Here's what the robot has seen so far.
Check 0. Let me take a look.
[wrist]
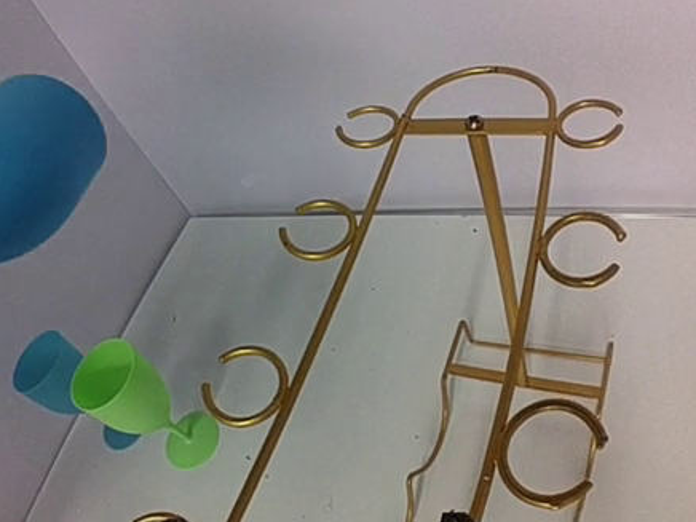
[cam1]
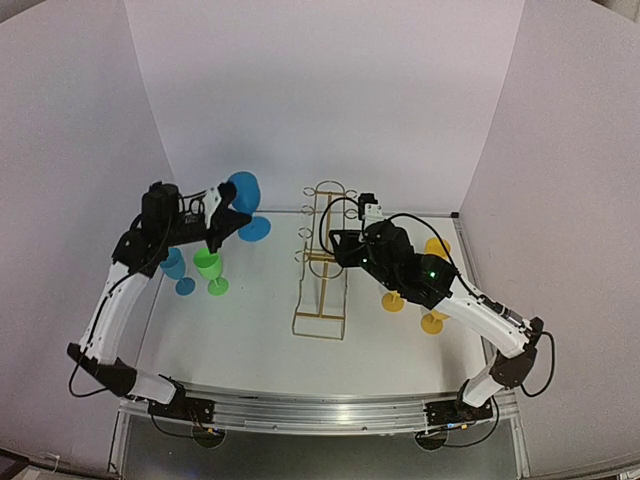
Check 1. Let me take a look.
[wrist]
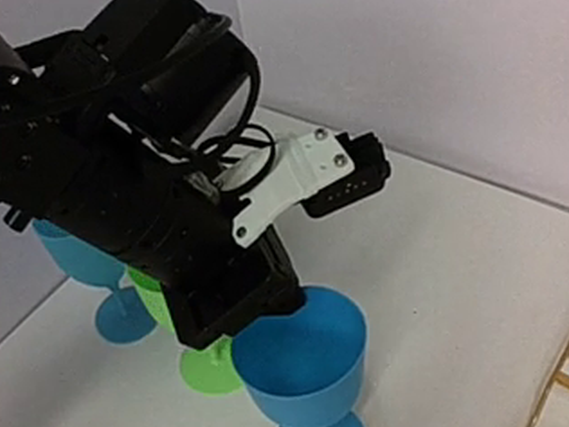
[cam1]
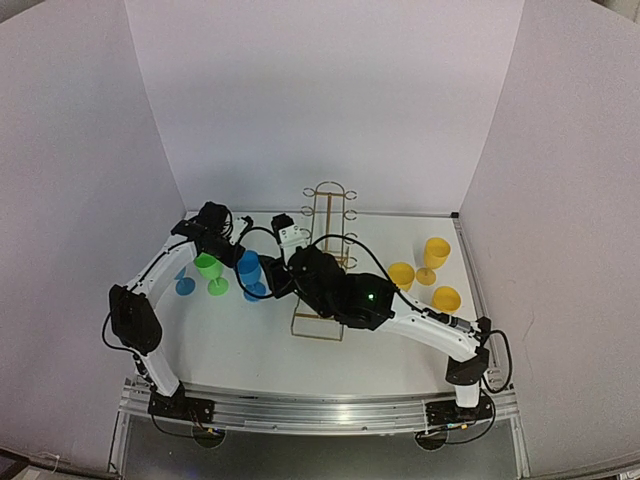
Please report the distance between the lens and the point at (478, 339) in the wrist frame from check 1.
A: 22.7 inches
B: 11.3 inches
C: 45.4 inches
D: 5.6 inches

A

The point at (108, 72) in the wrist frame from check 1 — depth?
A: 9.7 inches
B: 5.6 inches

A

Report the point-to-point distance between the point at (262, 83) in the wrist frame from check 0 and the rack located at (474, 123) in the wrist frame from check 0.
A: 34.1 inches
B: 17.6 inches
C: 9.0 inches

B

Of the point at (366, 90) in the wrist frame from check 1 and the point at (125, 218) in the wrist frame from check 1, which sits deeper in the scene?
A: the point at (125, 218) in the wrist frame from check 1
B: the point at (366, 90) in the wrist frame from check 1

B

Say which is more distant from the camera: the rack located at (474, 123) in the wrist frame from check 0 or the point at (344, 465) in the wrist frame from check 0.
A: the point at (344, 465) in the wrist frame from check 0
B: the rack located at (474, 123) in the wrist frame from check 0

A

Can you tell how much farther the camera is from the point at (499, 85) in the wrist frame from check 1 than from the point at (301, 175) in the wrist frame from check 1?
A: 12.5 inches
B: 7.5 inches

A

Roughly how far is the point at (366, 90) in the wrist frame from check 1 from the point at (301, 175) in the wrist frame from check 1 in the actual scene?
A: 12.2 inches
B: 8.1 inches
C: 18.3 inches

C

